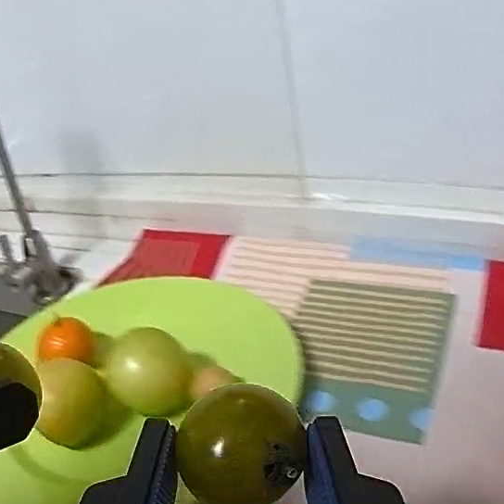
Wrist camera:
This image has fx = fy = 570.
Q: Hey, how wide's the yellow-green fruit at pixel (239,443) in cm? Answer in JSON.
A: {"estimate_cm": 2.8}
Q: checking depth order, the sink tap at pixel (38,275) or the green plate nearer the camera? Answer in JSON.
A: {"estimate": "green plate"}
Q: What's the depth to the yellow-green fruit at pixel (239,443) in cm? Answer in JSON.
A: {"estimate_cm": 11.0}
